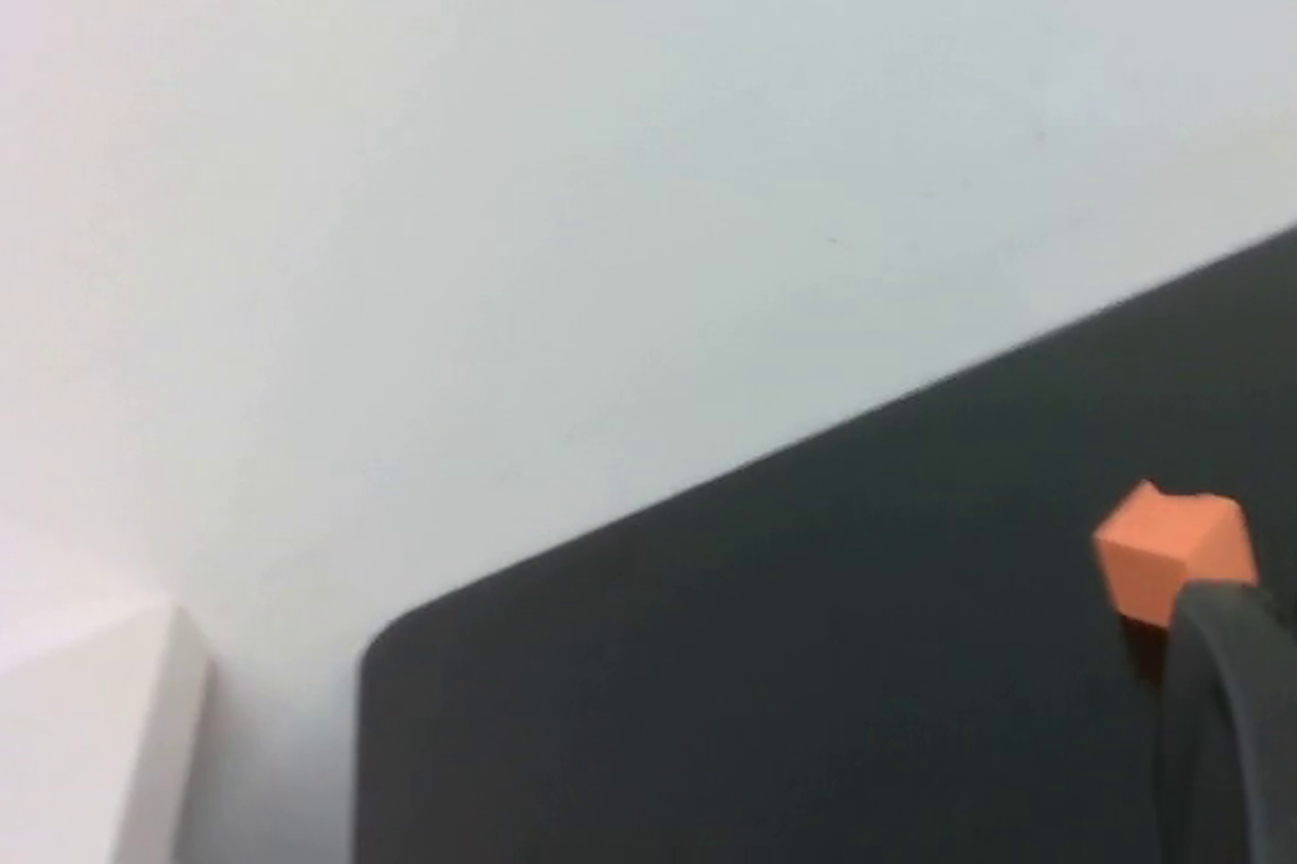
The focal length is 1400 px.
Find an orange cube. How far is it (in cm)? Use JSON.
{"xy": [1178, 549], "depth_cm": 52.0}
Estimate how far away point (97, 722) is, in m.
0.664
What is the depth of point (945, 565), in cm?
62.9
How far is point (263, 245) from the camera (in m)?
0.682
